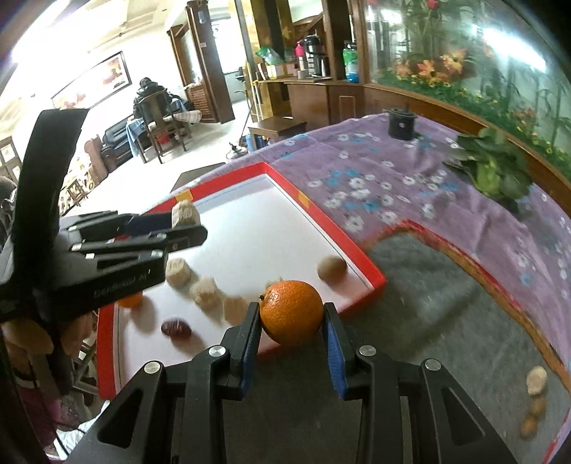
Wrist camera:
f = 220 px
Please compare the tray at (358,253) and the black cup at (401,123) and say which is nearer to the camera.
Answer: tray
Please compare the purple flowered cloth at (375,171) and the grey mat at (445,321) and say which is nearer to the camera.
Answer: grey mat
Please compare point (163,258) and point (183,100) and say which is nearer to the camera.
Answer: point (163,258)
Please compare point (381,297) and point (298,175) and say which is nearer to the camera.
Answer: point (381,297)
Please compare point (145,258) and point (437,277) and say which is nearer to the camera.
Answer: point (145,258)
Find the distance between point (133,164) and the camera. Report lengths in inches.
Answer: 111.3
Checking: how far is the black cup at (401,123) from the tray at (358,253) (inches)?
Answer: 14.8
Please give distance of point (183,100) from point (298,175). Report lengths in inches.
Answer: 176.0
